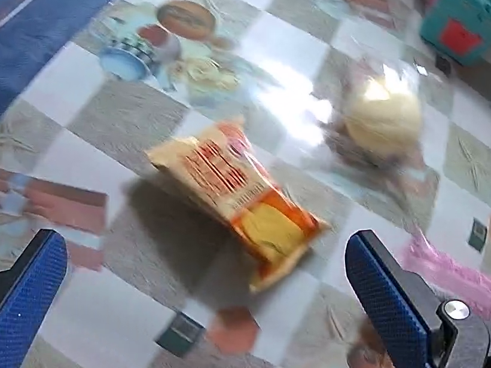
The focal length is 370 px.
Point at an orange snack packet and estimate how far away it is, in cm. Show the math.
Position in the image: (216, 165)
Opposite edges: (194, 137), (295, 264)
Apparent span = √((295 - 194)² + (264 - 137)²) = 162 px
Real span ≈ 9.6 cm
Depth = focal length · real span / apparent span = 370 · 9.6 / 162 = 21.9 cm
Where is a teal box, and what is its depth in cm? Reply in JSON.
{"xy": [466, 17], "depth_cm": 26.9}
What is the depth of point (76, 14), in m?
0.296
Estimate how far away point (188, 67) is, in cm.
27.9
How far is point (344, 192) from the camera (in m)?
0.243
